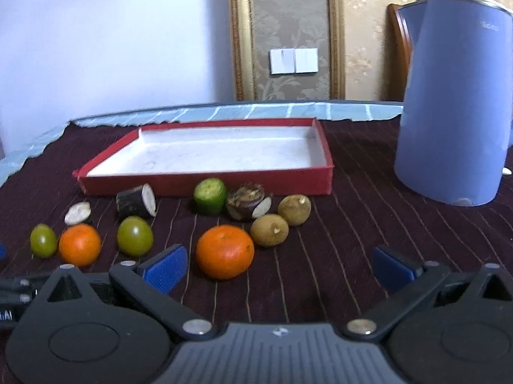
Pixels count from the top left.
**Question:** In a horizontally flipped copy of this photo, which side would the blue kettle be on compared with the green cut fruit at (210, 192), left or right?
**Answer:** Left

**Question:** A vertical line starts at the photo's centre and slides sideways. To reach a side edge without ever crossing the blue kettle, which way should it slide, left or right?
**Answer:** Left

